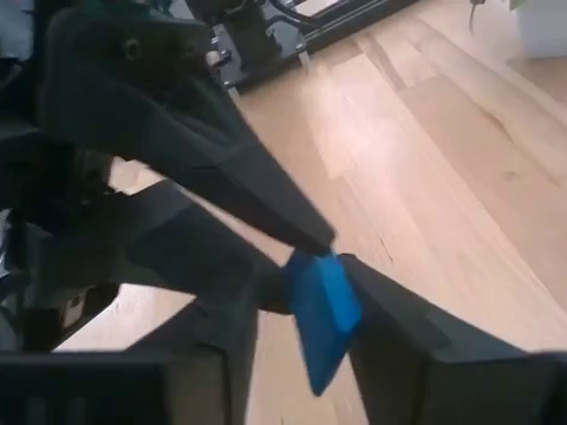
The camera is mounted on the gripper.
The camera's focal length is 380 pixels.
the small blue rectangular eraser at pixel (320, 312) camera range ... 3.6in
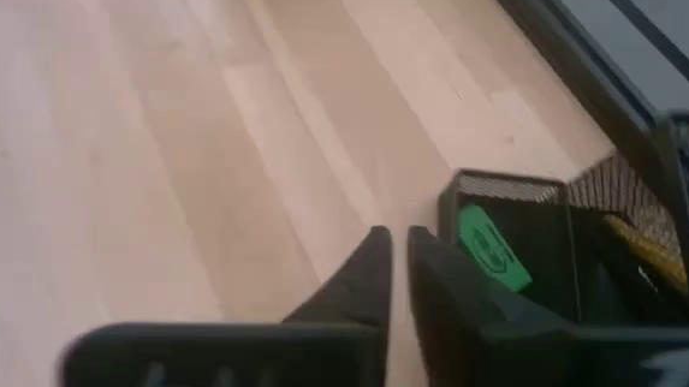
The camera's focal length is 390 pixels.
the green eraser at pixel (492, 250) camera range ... 7.5in
